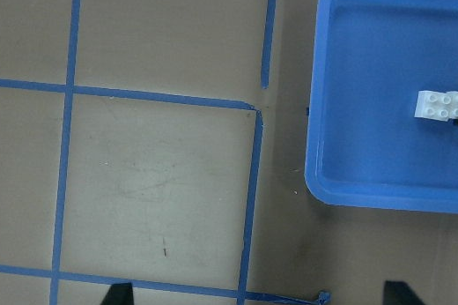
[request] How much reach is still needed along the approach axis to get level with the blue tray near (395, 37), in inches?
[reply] The forward distance from the fingertips along the gripper's axis to the blue tray near (395, 37) is 13.7in.
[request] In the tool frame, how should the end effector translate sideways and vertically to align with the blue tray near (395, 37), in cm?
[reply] The in-plane displacement from the gripper axis to the blue tray near (395, 37) amounts to 18.9cm right and 14.5cm up.
